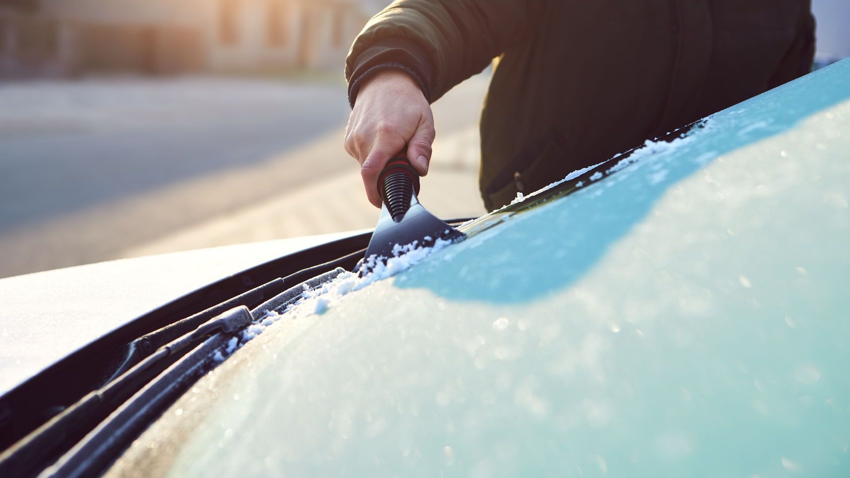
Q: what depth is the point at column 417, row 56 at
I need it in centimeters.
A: It's 107.5 cm away.
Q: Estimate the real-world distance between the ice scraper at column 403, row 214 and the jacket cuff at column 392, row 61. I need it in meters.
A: 0.255 m
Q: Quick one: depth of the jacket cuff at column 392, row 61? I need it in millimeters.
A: Approximately 1065 mm.
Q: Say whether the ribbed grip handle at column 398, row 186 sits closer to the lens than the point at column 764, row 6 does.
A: Yes.
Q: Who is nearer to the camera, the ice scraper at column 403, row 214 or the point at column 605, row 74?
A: The ice scraper at column 403, row 214 is closest.
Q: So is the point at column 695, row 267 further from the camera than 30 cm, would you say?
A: Yes.
